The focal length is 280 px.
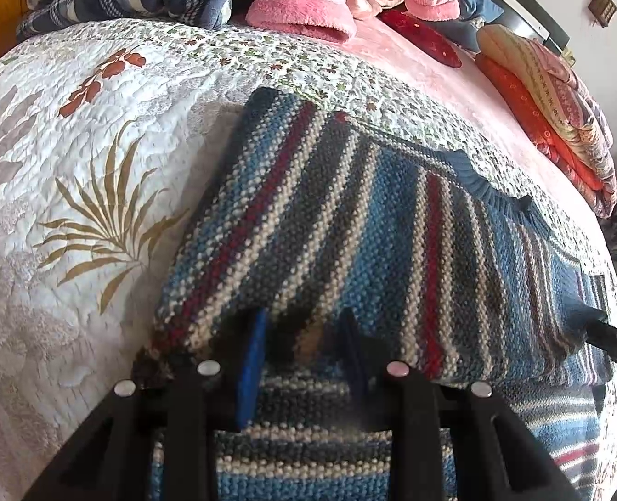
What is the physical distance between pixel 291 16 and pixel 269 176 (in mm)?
276

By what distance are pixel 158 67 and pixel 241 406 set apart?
0.859 ft

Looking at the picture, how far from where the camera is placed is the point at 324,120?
183 mm

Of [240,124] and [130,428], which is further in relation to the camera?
[240,124]

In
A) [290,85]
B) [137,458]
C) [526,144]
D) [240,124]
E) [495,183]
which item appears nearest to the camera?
[137,458]

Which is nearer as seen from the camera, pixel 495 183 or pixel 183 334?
pixel 183 334

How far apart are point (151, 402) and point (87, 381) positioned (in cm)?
5.8

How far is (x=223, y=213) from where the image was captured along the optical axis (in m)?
0.13

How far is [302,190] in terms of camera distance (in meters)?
0.15

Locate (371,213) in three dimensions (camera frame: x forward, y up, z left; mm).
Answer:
(162, 22, -37)

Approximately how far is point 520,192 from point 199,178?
415 millimetres

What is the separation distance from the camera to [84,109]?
0.14 metres

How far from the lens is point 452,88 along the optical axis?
433 mm

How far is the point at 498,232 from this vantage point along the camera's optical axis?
0.615 feet

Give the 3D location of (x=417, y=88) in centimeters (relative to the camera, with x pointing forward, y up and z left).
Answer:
(34.5, 23.9, -16.2)

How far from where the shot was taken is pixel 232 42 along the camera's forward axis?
0.24m

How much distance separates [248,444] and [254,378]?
0.04 m

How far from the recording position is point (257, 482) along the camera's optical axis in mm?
84

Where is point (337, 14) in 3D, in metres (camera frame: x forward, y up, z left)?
(0.275, 0.314, -0.040)

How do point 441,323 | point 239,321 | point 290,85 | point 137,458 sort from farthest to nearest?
point 290,85, point 441,323, point 239,321, point 137,458

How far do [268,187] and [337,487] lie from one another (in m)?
0.15

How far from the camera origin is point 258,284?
0.396ft
